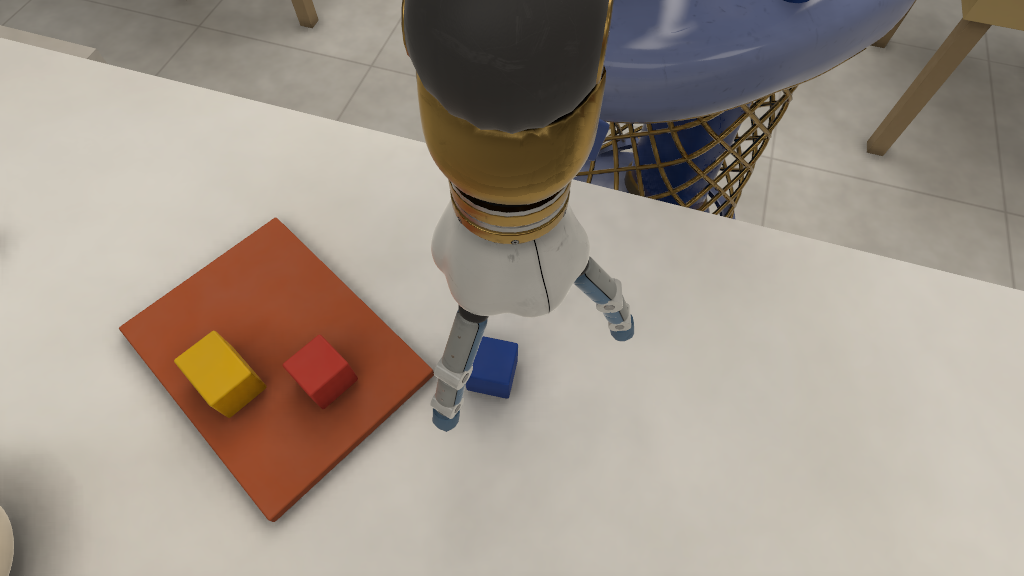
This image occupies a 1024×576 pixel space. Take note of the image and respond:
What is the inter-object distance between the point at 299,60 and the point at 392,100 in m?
0.346

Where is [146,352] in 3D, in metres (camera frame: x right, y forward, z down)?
(-0.301, 0.477, 0.053)

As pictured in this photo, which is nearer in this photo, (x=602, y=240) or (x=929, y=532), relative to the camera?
(x=929, y=532)

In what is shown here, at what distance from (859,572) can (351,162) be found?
556 millimetres

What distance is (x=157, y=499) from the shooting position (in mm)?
433

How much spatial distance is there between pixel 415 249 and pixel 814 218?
4.276 feet

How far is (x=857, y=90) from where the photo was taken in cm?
172.0

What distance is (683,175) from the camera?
1.035 metres

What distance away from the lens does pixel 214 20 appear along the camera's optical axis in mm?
1864

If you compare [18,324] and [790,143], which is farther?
[790,143]

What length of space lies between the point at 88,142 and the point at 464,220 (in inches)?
21.28

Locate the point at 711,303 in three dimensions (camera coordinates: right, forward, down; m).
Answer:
(0.177, 0.513, 0.014)

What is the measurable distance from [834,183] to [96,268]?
163.2 centimetres

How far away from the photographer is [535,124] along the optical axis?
20.7 cm

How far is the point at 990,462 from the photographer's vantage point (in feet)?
1.469

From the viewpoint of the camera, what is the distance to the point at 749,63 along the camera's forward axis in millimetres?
579

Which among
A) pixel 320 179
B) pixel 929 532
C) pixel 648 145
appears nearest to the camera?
pixel 929 532

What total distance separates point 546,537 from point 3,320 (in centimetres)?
49.9

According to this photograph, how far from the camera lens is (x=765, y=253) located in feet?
1.767

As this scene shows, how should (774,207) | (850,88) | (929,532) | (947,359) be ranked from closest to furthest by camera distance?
(929,532) < (947,359) < (774,207) < (850,88)

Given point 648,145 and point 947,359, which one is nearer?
point 947,359

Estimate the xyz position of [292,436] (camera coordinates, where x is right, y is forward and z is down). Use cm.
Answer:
(-16.8, 44.4, 11.4)

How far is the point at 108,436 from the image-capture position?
45.6cm
